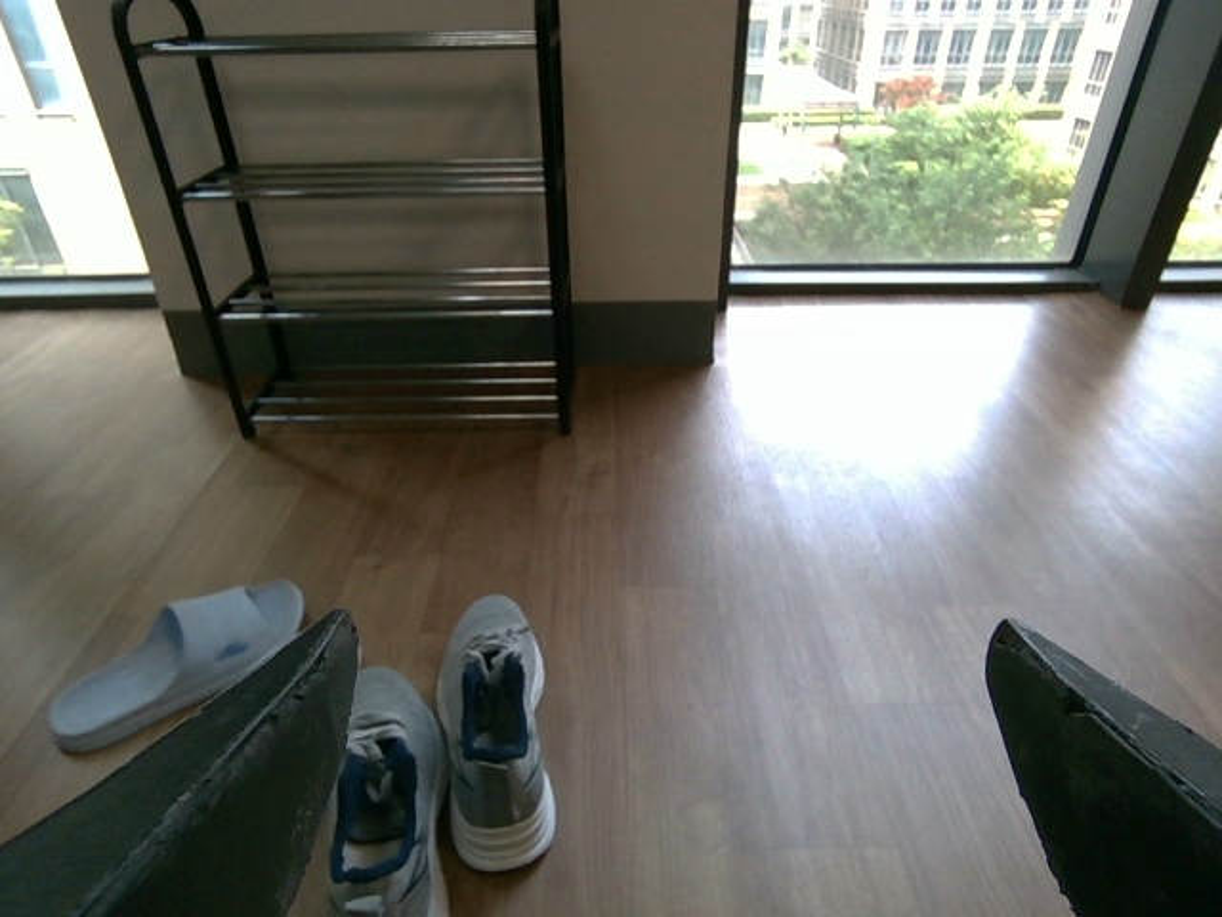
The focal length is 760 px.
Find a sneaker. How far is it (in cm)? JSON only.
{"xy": [489, 686], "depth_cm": 55.2}
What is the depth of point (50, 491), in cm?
101.6
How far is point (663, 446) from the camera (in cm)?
113.1
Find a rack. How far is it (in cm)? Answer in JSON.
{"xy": [252, 190], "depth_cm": 101.3}
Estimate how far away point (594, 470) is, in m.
1.072
